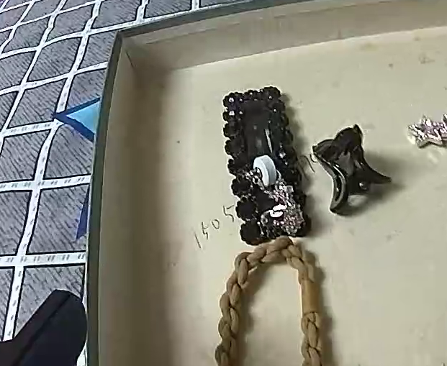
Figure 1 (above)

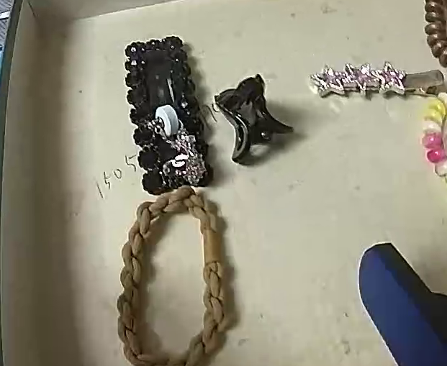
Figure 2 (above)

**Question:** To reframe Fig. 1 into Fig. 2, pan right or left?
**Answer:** right

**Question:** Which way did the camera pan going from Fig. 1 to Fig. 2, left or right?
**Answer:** right

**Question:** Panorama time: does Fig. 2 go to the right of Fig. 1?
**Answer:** yes

